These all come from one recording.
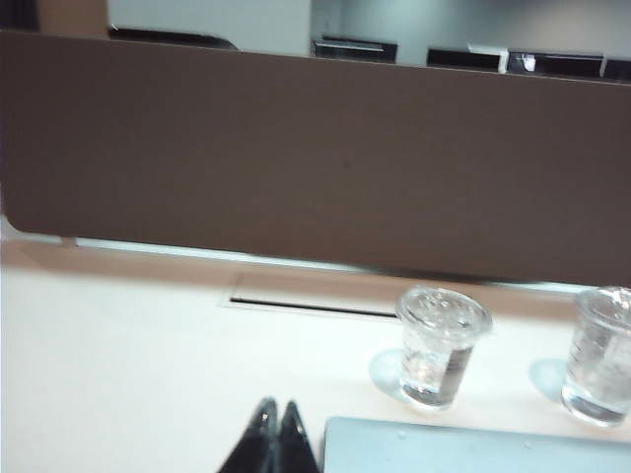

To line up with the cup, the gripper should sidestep right.
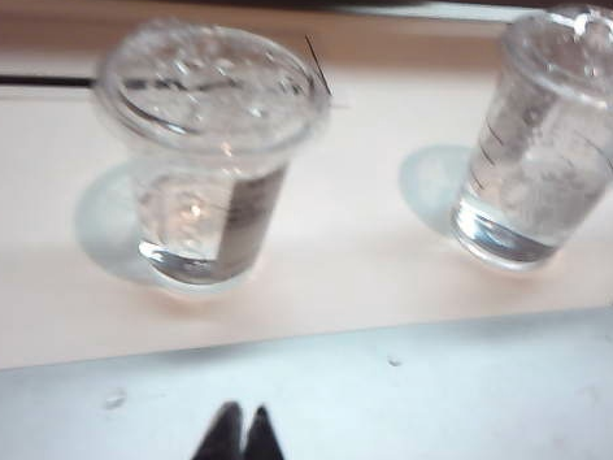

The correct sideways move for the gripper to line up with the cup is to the left.
